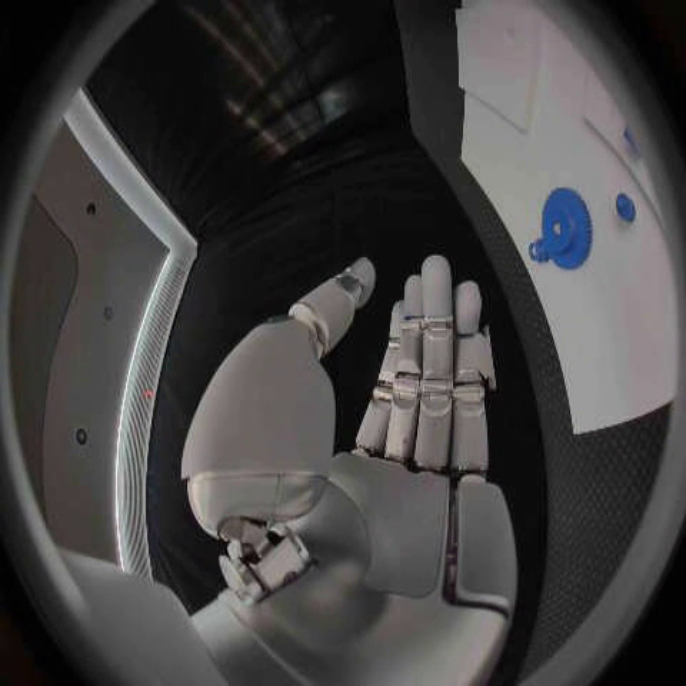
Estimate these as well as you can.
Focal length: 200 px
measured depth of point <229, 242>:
1222 mm.
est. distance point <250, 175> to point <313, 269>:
886 mm.
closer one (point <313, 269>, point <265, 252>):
Point <313, 269>.
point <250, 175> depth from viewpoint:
1079 mm.
